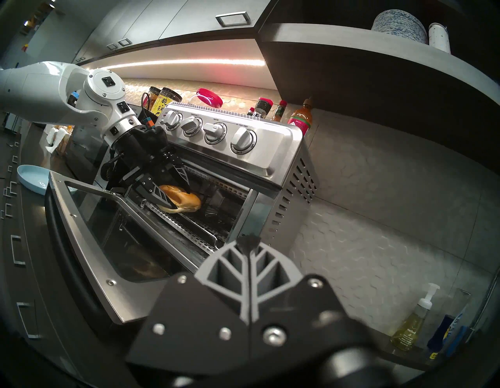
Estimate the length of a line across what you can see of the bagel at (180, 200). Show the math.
Real span: about 5.2 cm
Edge pixels: (180, 188), (180, 212)
Span in the image = 212 - 188 = 24 px
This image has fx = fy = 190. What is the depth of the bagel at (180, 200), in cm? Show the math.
Depth = focal length * real span / span in the image = 190 * 5.2 / 24 = 41.2 cm
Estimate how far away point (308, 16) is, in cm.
62.8
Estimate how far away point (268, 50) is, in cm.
51.2
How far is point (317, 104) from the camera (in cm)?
65.9
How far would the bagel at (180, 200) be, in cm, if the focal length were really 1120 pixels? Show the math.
Depth = focal length * real span / span in the image = 1120 * 5.2 / 24 = 242.7 cm
